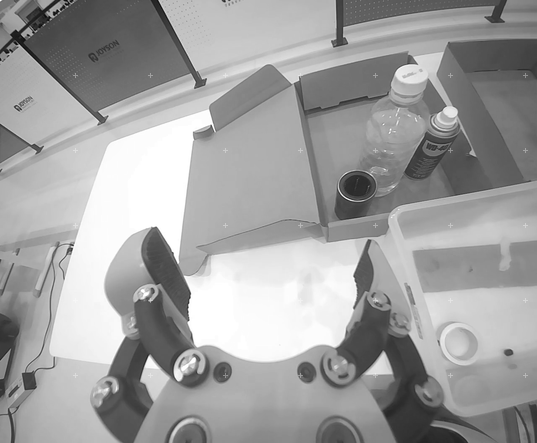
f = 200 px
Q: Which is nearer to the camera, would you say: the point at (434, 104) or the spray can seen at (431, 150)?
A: spray can seen at (431, 150)
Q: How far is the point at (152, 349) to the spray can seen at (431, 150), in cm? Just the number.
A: 35.9
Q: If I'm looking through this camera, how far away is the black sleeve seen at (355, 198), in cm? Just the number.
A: 26.0
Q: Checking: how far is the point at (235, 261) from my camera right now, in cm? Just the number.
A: 35.3
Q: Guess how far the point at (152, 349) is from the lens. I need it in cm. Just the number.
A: 6.8
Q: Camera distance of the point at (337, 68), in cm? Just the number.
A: 36.2
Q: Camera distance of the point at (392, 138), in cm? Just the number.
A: 21.5
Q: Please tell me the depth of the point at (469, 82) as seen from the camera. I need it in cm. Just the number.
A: 28.7
